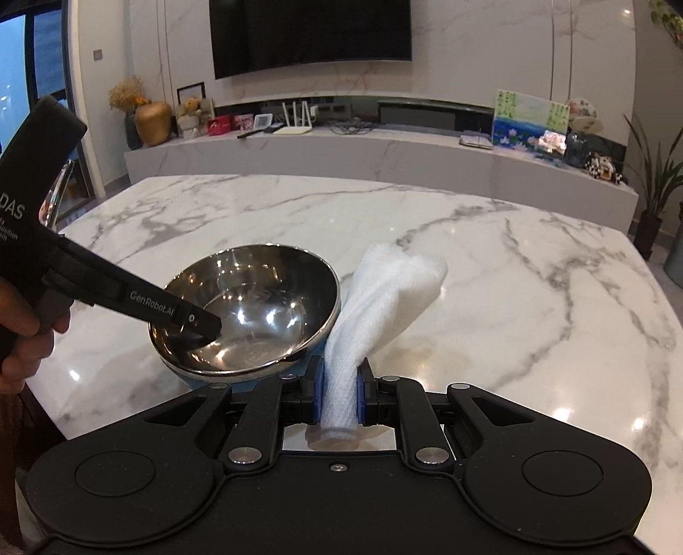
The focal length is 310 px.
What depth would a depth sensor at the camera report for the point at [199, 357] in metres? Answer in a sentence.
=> The camera depth at the point at [199, 357] is 0.2 m.
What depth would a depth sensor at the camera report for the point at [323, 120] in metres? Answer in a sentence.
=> The camera depth at the point at [323, 120] is 1.6 m.
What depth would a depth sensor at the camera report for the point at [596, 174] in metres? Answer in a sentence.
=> The camera depth at the point at [596, 174] is 1.0 m.
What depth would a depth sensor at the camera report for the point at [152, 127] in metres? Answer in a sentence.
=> The camera depth at the point at [152, 127] is 1.8 m.
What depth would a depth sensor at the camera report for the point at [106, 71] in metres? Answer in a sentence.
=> The camera depth at the point at [106, 71] is 1.6 m.
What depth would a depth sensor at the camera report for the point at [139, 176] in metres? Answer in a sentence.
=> The camera depth at the point at [139, 176] is 2.1 m.
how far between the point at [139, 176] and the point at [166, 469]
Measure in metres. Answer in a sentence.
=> The distance from the point at [139, 176] to the point at [166, 469] is 2.7 m.
